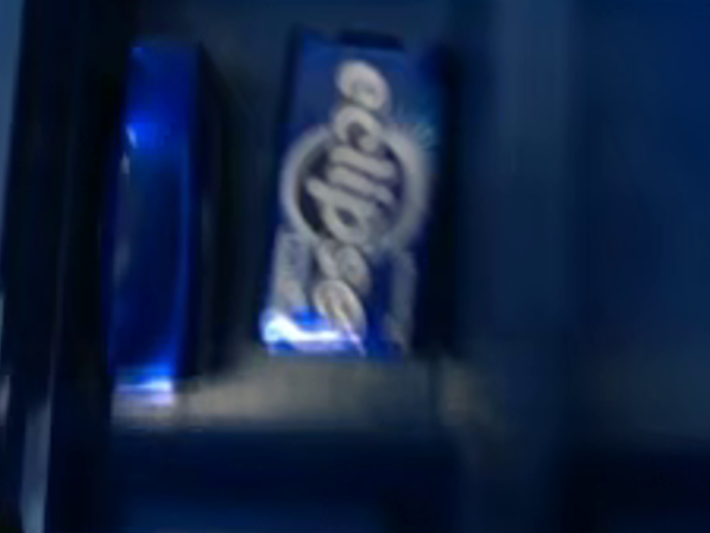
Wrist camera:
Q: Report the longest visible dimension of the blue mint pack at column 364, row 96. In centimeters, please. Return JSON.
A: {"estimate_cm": 7.3}
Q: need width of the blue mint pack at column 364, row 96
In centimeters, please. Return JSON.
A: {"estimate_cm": 3.7}
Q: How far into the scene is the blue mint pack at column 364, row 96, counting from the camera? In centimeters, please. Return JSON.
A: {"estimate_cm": 24.1}
